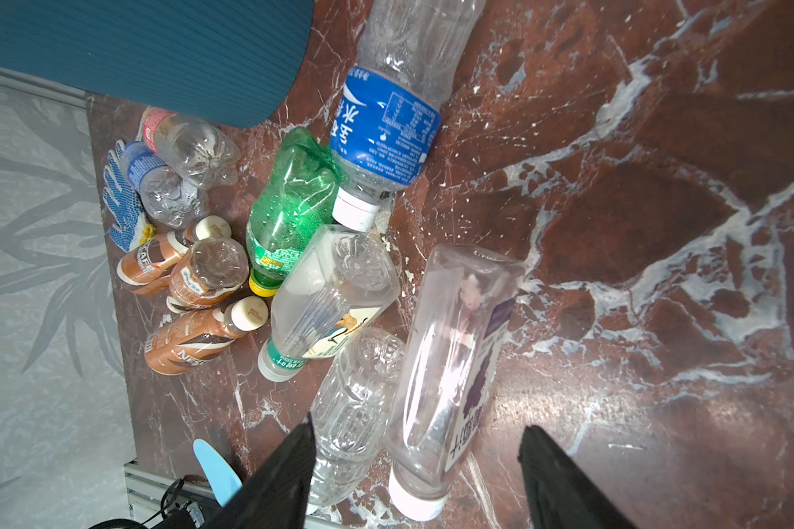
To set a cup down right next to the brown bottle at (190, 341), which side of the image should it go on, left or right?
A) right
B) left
B) left
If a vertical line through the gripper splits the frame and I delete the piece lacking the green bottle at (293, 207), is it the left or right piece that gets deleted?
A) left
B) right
B) right
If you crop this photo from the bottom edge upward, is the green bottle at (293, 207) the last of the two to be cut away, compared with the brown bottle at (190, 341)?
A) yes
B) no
A) yes
